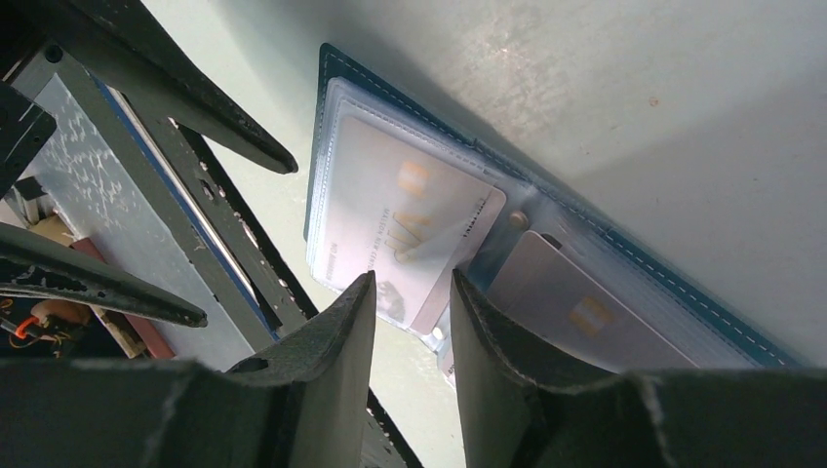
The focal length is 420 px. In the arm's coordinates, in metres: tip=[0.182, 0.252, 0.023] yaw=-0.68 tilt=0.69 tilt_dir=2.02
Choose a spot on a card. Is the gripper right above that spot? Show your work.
Card: at (389, 214)
Spot straight below the gripper: (421, 273)
Error right in the picture ≈ -0.011 m
Error up in the picture ≈ 0.023 m
Picture right, in the arm's axes = (cos(yaw), sin(yaw)) = (cos(-0.68), sin(-0.68)) = (0.778, -0.629)
Picture up, in the arm's axes = (-sin(yaw), cos(yaw)) = (0.629, 0.778)
Move = error right · picture right + error up · picture up = -0.011 · (0.778, -0.629) + 0.023 · (0.629, 0.778) = (0.006, 0.025) m
New position = tip + move = (0.182, 0.252) + (0.006, 0.025) = (0.188, 0.277) m
Length of the move = √(0.006² + 0.025²) = 0.026 m
Lined up (within 0.02 m)? 0.026 ≥ 0.02, so no
